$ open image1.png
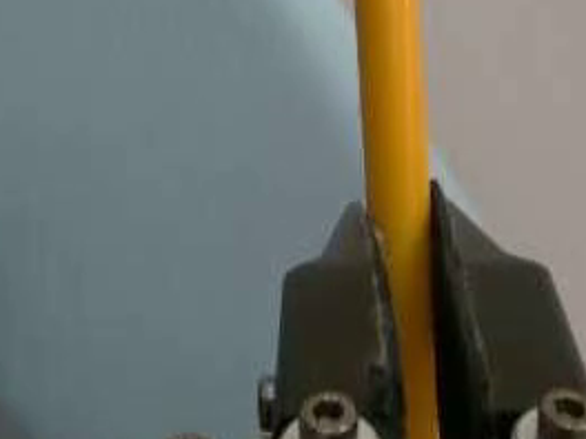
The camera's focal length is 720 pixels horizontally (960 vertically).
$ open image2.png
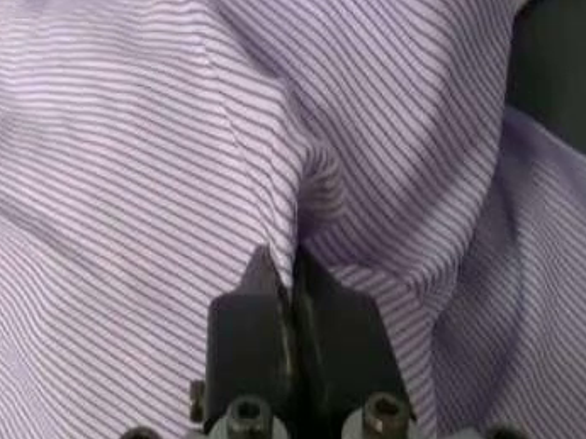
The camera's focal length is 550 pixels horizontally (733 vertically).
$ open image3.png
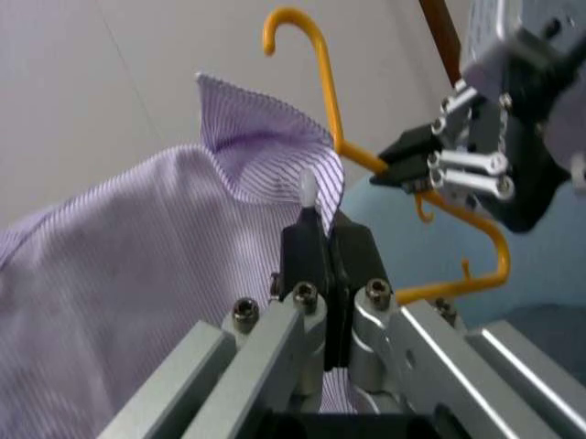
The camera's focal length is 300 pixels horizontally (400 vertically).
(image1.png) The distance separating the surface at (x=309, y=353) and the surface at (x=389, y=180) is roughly four centimetres.
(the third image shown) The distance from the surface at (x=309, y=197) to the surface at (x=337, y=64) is seventy-six centimetres.
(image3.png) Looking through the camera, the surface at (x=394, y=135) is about eighty-seven centimetres away.
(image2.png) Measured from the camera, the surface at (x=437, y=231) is eighteen centimetres away.
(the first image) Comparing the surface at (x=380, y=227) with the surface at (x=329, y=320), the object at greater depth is the surface at (x=380, y=227).
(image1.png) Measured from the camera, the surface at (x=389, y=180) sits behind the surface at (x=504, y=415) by four centimetres.
